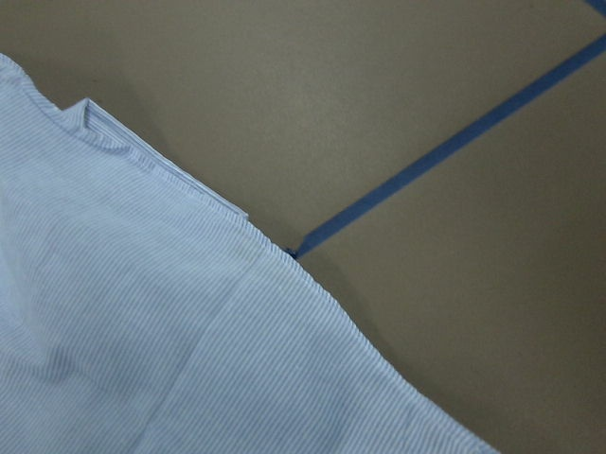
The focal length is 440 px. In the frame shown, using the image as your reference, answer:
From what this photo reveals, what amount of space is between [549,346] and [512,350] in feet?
0.064

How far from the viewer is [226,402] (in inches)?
9.20

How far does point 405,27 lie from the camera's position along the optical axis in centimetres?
31.2

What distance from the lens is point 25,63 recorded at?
0.353 m

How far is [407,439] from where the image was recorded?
22.1cm

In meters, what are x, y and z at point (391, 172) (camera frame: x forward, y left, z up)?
(0.278, -0.055, 0.034)

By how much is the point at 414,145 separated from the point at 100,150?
0.217 meters

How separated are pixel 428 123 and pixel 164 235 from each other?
184mm

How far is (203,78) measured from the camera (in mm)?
324

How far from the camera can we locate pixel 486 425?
225mm

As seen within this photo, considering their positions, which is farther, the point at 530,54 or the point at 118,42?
the point at 118,42

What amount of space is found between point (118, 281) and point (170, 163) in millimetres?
90

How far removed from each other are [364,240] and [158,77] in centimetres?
20.1

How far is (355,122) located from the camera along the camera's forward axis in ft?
0.962

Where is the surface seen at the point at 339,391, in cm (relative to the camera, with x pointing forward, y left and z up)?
(23.1, -1.9, -8.7)

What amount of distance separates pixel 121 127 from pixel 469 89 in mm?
243

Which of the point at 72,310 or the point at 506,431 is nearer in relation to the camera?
the point at 506,431

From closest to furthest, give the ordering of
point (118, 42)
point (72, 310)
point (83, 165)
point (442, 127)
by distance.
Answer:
point (72, 310)
point (442, 127)
point (83, 165)
point (118, 42)

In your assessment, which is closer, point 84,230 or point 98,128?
point 84,230

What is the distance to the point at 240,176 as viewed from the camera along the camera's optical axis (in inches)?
11.53

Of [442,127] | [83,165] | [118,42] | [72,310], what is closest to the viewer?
[72,310]

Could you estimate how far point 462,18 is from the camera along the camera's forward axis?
30.8 cm

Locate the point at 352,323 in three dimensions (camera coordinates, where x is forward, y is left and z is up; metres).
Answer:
(0.243, -0.027, -0.055)
